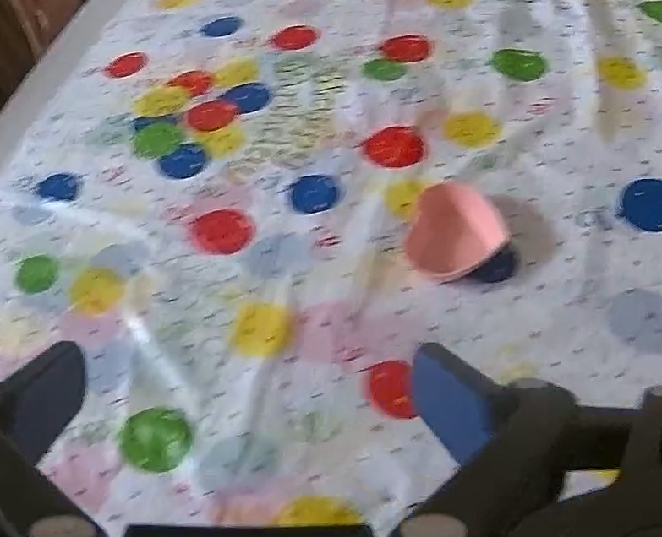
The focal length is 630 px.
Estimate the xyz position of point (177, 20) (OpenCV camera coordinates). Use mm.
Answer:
(-168, -277, 652)

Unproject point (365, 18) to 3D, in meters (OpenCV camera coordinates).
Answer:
(0.038, -0.244, 0.586)

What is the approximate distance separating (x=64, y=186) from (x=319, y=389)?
1.024ft

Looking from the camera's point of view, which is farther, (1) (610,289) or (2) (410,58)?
(2) (410,58)

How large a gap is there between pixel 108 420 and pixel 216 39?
40.9 centimetres

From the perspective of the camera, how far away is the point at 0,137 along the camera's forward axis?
0.595 m

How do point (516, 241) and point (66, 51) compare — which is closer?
point (516, 241)

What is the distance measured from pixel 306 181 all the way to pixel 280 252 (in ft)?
0.217

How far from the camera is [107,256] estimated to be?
1.545ft

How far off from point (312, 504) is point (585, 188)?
0.926ft

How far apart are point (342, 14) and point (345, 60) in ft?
0.251

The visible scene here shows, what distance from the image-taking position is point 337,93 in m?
0.529

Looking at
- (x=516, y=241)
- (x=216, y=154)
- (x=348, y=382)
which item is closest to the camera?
(x=348, y=382)

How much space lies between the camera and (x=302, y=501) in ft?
1.118

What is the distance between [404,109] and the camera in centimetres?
50.1

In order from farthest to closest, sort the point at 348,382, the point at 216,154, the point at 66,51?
the point at 66,51, the point at 216,154, the point at 348,382

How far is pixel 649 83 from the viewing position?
0.470 m

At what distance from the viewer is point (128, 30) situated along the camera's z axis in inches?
26.06

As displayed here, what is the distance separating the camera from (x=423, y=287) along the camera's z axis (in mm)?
409

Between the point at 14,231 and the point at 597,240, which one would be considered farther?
the point at 14,231

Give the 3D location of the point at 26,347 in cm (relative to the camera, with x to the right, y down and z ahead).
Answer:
(-22.7, 6.4, 43.4)

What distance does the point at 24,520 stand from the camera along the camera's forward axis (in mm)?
56

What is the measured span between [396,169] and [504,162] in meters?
0.082
